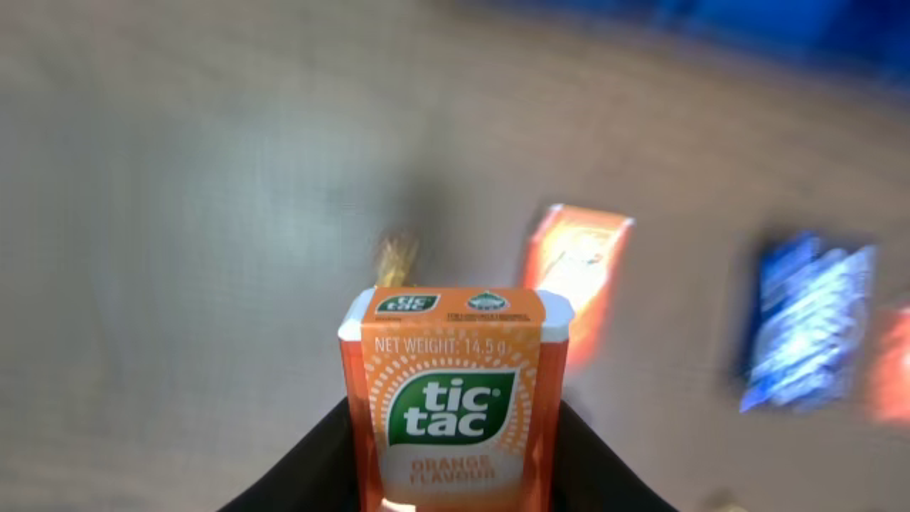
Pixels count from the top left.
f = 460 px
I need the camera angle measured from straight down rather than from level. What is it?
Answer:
Approximately 9°
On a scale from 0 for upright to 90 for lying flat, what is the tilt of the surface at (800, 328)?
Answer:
Approximately 88°
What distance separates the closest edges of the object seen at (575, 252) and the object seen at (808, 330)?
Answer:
Approximately 2.6 inches
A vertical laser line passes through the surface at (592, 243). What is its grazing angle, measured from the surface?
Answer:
Approximately 90°
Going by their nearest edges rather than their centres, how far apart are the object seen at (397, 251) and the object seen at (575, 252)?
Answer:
Approximately 1.8 inches
